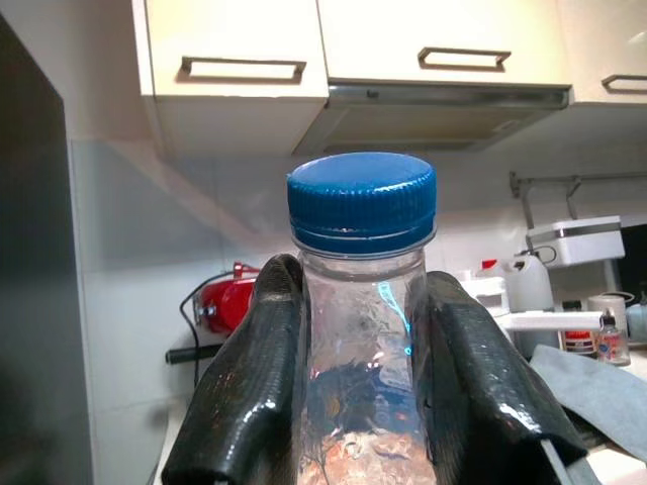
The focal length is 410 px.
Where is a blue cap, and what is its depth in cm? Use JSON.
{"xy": [361, 201], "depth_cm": 7.0}
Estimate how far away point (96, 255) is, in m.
0.824
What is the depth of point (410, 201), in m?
0.072
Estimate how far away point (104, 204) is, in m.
0.836
